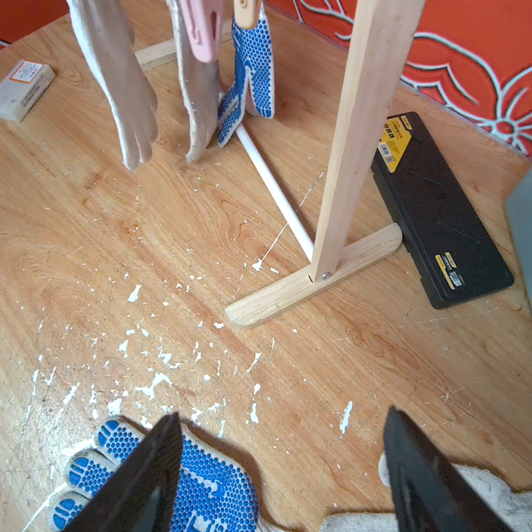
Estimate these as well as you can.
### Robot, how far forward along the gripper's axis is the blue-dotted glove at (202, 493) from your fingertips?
3.8 inches

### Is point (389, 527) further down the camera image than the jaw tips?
yes

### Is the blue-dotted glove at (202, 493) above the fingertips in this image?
no

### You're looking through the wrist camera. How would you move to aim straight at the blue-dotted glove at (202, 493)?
2.8 inches left, 8.4 inches down

